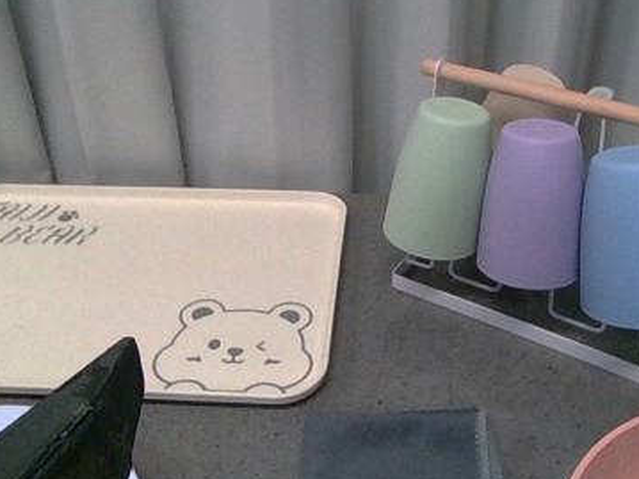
How far back from the lens is the surface at (x=136, y=399) in inches?
about 4.0 inches

Depth check: is the surface at (x=511, y=212) in front of the surface at (x=169, y=9) from the camera's point of view?
yes

The surface at (x=9, y=2): less than 12 inches from camera?
no

